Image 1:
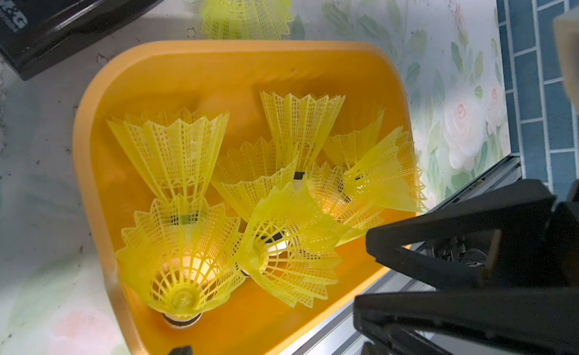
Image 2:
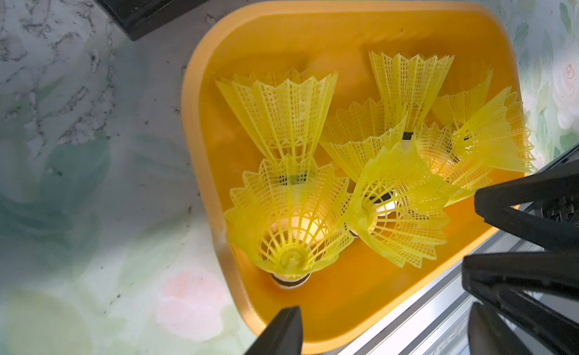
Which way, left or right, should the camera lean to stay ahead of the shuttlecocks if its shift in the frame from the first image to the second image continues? right
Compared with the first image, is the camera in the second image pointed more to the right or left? left
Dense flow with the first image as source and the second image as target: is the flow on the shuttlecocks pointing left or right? right
